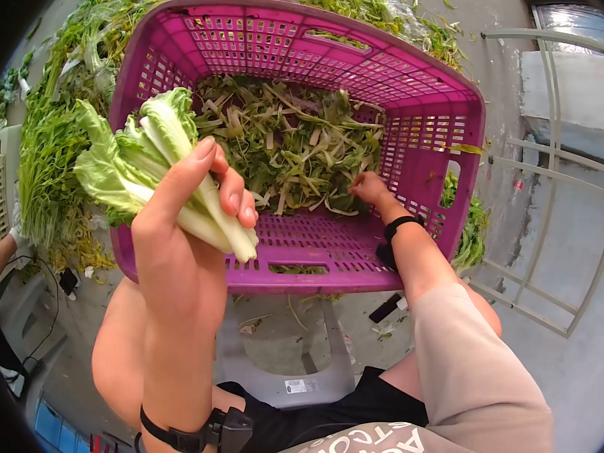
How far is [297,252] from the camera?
458mm

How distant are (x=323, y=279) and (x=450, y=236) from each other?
275mm

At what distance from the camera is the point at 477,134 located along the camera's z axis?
328 mm

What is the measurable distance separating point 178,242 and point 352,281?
31.4 cm

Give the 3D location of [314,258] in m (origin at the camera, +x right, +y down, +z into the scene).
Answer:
(0.024, 0.062, 0.442)

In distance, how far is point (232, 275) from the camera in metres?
0.344

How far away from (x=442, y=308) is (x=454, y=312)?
0.020 metres

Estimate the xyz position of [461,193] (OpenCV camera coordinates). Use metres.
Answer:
(0.313, -0.067, 0.376)

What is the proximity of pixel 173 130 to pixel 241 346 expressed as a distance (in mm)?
550

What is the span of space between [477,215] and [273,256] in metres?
0.891

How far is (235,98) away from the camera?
21.23 inches

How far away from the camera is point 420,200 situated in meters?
0.500

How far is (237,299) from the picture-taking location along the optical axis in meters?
0.761

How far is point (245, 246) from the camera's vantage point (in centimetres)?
15.0

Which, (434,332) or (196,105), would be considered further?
(196,105)

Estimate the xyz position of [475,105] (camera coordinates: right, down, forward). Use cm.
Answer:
(32.9, -23.9, 30.9)

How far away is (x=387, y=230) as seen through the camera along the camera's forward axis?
425 mm

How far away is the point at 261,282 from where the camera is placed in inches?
13.34

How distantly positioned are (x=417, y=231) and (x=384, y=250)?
0.369ft
